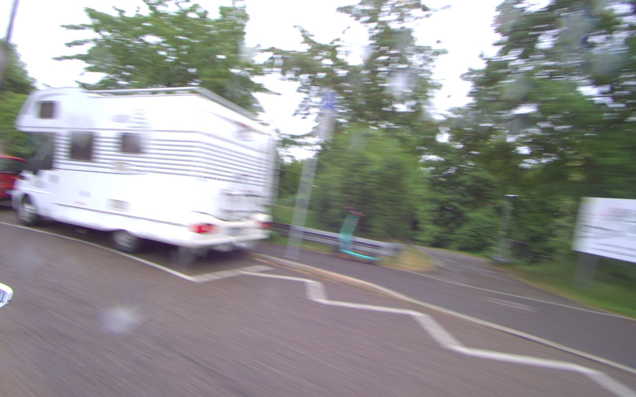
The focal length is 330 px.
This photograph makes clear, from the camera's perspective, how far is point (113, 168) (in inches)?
238

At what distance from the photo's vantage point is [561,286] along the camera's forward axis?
28.0ft

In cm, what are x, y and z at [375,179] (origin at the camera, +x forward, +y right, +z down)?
(924, 159, -75)

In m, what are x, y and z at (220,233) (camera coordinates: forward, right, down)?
(5.84, -1.78, 0.44)

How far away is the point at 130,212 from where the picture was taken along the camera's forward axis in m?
5.90

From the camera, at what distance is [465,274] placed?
887 cm

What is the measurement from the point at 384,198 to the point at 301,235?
2.60 m

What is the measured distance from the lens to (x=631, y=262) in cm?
677

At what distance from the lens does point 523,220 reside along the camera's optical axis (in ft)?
88.7

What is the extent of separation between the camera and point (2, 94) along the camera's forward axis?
42.4 ft

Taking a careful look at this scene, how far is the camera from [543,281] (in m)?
9.21

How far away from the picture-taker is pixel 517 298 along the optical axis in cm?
636

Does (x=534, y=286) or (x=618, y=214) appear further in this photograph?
(x=534, y=286)

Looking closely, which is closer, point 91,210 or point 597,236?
point 91,210

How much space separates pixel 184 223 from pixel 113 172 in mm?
1941

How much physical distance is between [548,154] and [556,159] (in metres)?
0.32

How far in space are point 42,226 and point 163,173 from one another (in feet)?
14.6

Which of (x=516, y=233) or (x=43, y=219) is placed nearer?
(x=43, y=219)

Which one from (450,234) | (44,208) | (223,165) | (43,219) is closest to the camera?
(223,165)

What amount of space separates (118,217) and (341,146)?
727cm

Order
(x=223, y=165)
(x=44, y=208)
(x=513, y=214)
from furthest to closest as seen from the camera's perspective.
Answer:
(x=513, y=214)
(x=44, y=208)
(x=223, y=165)

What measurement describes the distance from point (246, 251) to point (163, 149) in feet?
9.08

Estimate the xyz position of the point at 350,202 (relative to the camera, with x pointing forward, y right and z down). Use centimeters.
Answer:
(940, 89, -14)
